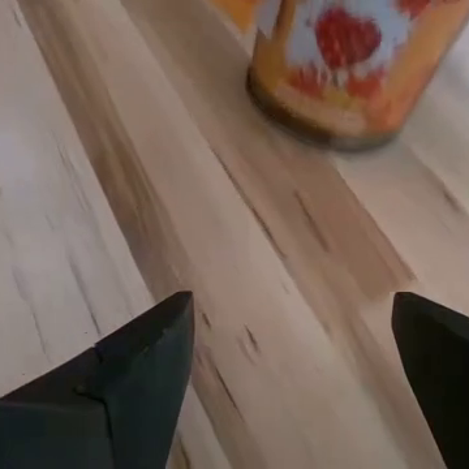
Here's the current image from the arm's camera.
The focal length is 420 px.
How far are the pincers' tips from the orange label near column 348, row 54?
87 mm from the fingertips.
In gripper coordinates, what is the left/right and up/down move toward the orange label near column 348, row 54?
Shift 18 mm to the right and 63 mm up.
